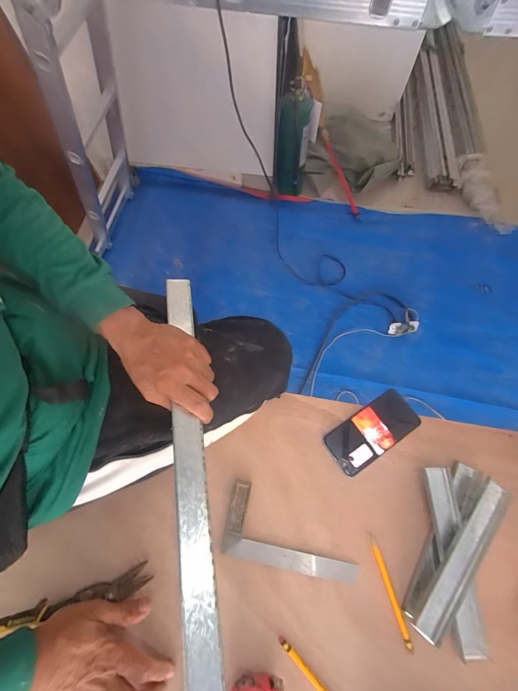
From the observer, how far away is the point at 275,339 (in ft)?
1.64

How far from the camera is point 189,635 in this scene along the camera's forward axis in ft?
0.96

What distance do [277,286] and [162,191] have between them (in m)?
0.82

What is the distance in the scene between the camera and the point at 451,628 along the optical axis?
39.5 cm

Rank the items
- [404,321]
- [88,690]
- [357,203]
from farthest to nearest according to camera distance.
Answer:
[357,203]
[404,321]
[88,690]

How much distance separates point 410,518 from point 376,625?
0.15 m

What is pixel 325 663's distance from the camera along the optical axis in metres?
0.40

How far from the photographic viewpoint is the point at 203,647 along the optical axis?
0.29 m

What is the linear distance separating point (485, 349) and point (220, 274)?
1163 millimetres

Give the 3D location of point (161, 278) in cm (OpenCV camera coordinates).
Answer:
(-45.1, -31.0, 141.7)

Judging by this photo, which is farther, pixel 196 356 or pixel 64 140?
pixel 64 140

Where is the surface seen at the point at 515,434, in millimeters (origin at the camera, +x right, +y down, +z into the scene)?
(420, 146, 500)

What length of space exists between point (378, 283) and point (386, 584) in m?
1.16

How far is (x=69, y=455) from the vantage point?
0.37 m

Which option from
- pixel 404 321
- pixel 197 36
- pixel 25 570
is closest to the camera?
pixel 25 570

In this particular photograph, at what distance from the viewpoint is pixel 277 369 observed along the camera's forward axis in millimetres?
484

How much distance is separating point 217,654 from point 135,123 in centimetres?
171.0

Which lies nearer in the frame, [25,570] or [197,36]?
[25,570]

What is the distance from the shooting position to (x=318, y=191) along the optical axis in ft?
4.87

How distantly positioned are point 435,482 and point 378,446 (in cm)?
9.4

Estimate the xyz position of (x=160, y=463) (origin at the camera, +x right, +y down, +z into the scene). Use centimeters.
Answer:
(-14.2, 17.0, 43.9)

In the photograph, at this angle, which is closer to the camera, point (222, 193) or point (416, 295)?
point (416, 295)

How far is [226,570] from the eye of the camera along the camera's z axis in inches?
17.37
